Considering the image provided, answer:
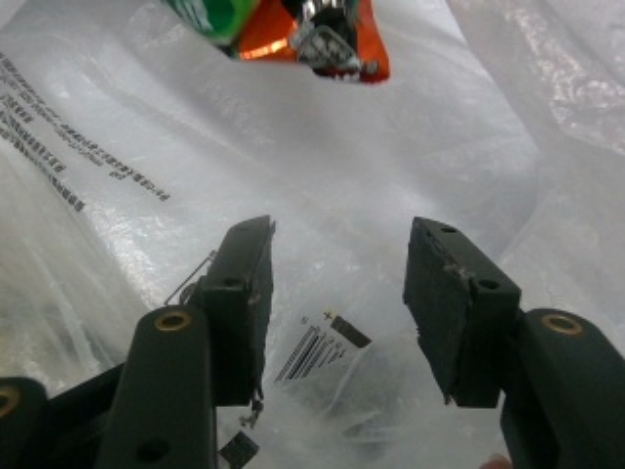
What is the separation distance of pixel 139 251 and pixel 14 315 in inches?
1.62

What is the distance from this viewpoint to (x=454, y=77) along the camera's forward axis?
0.664 feet

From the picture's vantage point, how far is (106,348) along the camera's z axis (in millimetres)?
115

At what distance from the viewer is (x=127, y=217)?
0.493ft

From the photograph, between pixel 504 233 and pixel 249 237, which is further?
pixel 504 233

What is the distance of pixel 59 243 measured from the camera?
5.56 inches

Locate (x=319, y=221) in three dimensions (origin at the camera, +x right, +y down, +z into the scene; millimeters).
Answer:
(2, -5, 157)

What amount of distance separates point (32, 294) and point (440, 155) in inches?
6.18

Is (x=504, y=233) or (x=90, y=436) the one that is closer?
(x=90, y=436)

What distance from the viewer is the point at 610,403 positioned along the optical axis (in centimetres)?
5.4

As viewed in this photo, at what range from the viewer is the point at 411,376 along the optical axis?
119 millimetres

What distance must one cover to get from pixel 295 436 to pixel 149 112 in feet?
0.466

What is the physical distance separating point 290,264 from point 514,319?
83mm

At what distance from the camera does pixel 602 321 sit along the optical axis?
149 mm

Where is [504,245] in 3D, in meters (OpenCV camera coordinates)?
(0.074, 0.004, 0.166)

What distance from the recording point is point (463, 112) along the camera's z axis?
0.630 ft

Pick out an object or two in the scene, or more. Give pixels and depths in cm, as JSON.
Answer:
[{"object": "crinkled plastic bag", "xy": [129, 147], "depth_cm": 16.9}]

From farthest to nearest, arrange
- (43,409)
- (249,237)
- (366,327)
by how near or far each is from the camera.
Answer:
1. (366,327)
2. (249,237)
3. (43,409)
